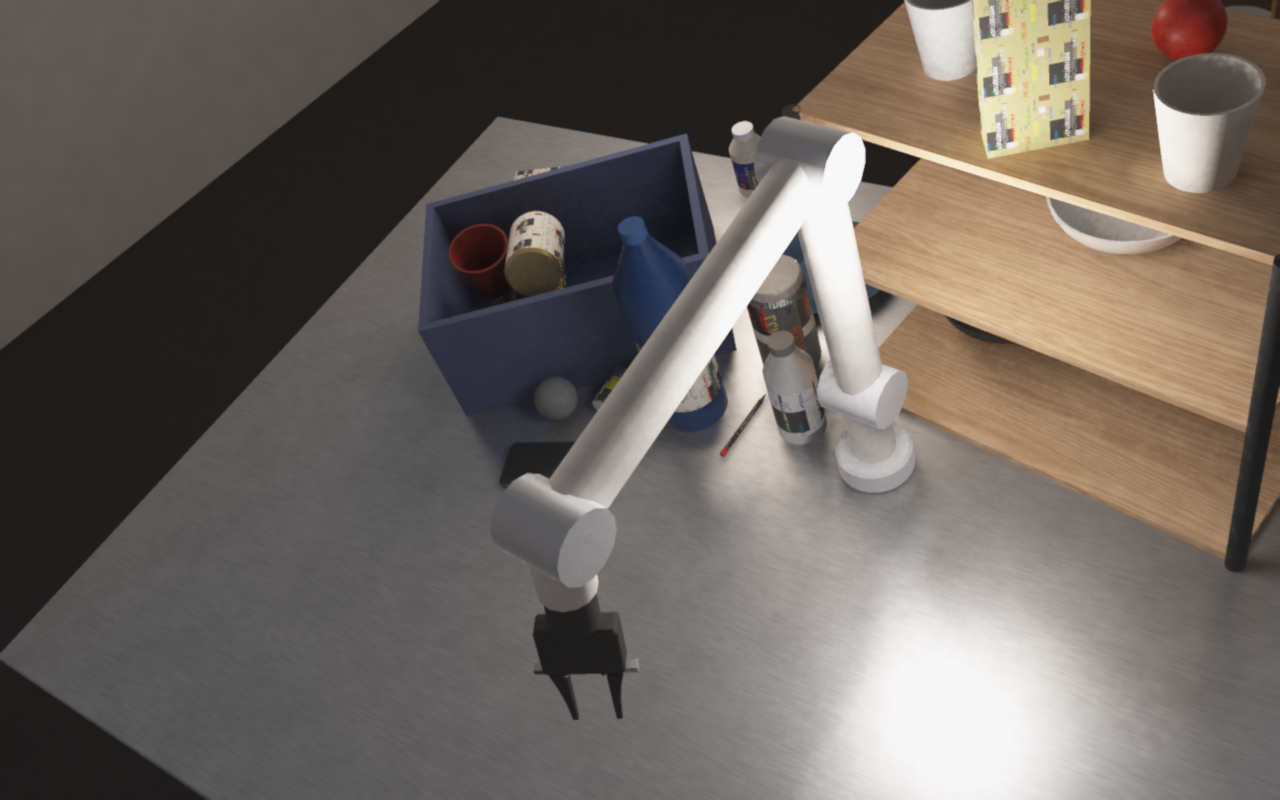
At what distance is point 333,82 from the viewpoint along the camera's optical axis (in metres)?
4.075

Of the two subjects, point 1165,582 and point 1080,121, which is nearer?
point 1080,121

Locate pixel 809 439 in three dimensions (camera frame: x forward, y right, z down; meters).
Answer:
(1.475, 0.205, 0.048)

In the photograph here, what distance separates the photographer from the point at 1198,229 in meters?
0.973

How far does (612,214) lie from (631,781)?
82.1 centimetres

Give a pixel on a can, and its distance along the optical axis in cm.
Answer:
(535, 254), 155.4 cm

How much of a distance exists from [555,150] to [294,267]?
5.477 feet

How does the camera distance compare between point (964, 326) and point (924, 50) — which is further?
point (964, 326)

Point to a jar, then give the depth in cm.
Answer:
(784, 309), 145.8 cm

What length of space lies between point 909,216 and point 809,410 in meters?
0.252

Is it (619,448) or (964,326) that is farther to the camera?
(964,326)

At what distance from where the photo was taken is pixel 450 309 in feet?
5.477

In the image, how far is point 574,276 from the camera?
5.877 feet

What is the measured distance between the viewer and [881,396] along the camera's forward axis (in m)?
1.291

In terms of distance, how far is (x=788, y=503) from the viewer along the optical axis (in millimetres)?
1429

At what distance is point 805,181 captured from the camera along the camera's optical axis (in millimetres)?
1059

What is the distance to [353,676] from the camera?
1.431 m

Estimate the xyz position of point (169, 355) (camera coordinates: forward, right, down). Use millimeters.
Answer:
(3343, -1292, -122)

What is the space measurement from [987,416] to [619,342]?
471 mm
